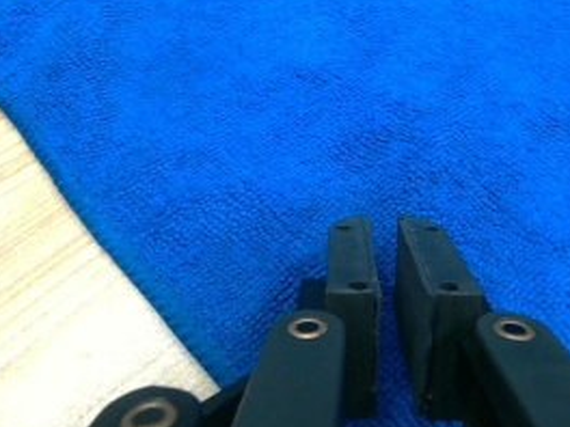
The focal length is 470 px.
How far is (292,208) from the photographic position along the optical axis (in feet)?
0.467

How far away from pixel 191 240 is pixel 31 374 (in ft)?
0.170

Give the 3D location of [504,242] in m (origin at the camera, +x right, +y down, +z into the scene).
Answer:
(0.063, 0.008, 0.129)

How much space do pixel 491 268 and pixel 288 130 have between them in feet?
0.267

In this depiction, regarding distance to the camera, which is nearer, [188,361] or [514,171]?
[188,361]

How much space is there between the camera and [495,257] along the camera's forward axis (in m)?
0.126

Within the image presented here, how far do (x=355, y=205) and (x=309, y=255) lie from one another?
0.025 meters

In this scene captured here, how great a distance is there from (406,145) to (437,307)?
94mm

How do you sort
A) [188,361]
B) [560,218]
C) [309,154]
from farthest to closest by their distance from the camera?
[309,154] → [560,218] → [188,361]

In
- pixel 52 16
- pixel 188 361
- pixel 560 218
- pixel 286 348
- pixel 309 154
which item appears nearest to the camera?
pixel 286 348

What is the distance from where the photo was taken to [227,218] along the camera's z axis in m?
0.139

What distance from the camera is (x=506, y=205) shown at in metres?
0.136

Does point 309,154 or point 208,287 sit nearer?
point 208,287

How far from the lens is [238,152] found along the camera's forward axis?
158 mm

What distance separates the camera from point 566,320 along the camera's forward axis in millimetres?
110

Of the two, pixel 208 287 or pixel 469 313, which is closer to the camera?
pixel 469 313

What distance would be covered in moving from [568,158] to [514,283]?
0.056 metres

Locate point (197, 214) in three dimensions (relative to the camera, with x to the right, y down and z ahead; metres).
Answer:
(-0.025, 0.000, 0.139)

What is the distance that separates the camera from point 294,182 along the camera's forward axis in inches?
5.91

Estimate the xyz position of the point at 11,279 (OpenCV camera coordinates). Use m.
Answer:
(-0.076, 0.019, 0.138)

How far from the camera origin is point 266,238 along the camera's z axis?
0.135 m

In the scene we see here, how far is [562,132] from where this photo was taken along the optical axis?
15.3cm

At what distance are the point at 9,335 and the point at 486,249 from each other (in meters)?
0.132
